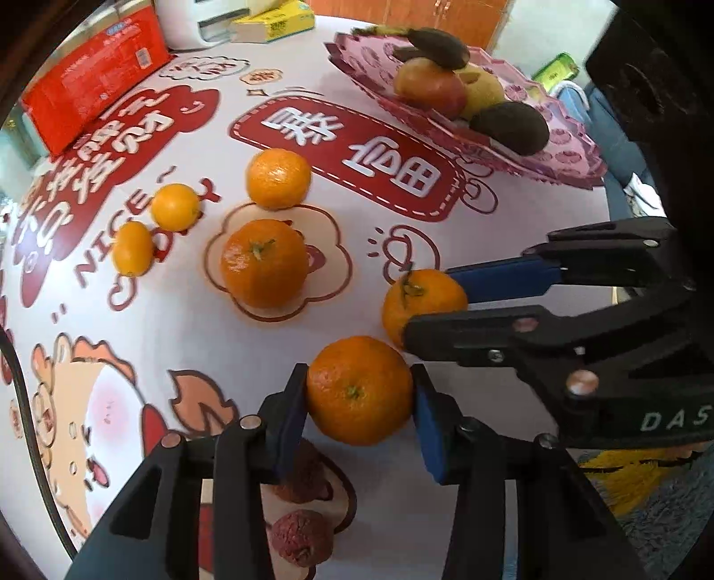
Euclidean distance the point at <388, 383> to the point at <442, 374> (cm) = 5.9
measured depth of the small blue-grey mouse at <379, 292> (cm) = small blue-grey mouse not visible
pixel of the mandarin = <359, 391>
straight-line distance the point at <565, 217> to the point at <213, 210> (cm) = 31.2
